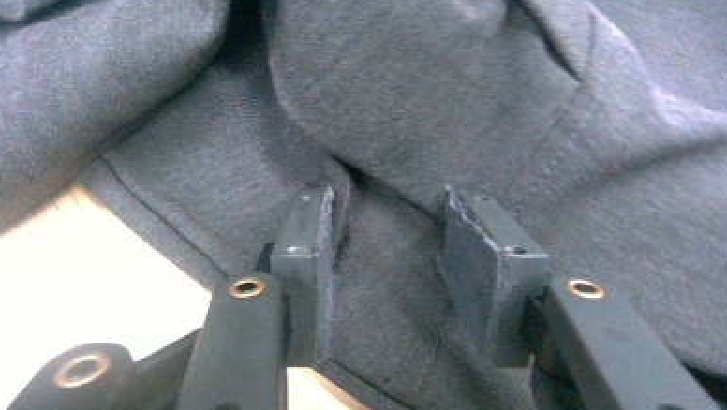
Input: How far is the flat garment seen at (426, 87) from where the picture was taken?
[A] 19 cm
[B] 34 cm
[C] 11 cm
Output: C
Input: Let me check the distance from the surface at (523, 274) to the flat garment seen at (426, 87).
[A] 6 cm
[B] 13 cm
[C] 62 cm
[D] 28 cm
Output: A
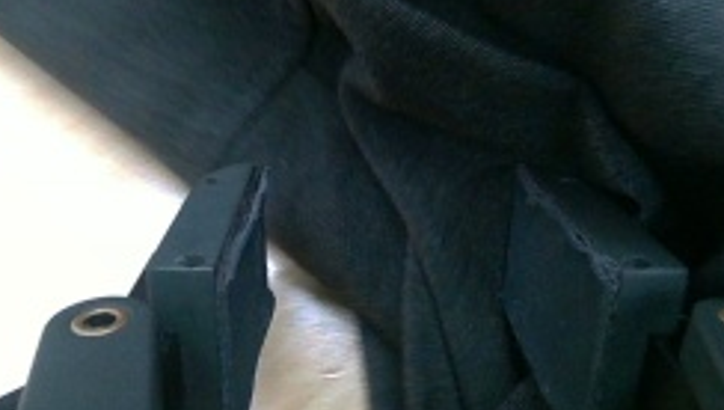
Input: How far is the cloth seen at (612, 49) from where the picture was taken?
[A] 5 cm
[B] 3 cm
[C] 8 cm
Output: C
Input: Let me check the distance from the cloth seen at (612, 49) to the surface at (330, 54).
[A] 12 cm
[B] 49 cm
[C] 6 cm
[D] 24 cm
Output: C
